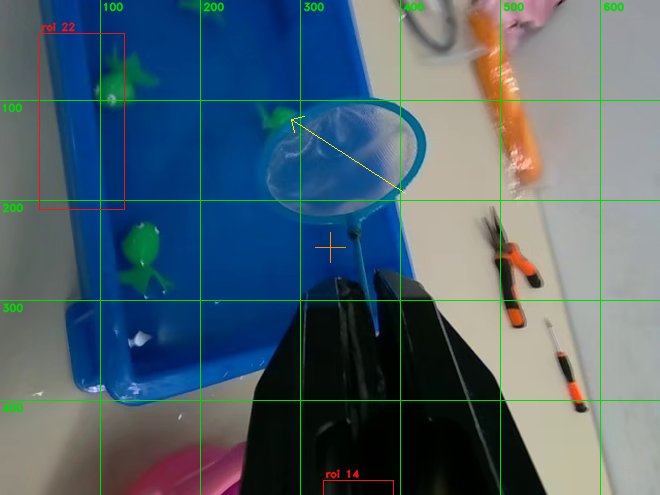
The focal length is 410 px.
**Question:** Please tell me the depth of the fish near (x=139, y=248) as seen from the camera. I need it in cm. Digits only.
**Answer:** 22.7

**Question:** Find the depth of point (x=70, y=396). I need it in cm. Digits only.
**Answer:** 20.7

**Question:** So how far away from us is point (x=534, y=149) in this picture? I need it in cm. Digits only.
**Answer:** 64.4

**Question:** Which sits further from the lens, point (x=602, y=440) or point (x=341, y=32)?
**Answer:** point (x=602, y=440)

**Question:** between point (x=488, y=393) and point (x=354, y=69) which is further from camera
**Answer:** point (x=354, y=69)

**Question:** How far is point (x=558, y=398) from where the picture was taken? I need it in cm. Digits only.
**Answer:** 54.5

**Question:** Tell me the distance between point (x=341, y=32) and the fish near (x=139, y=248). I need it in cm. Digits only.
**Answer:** 21.4

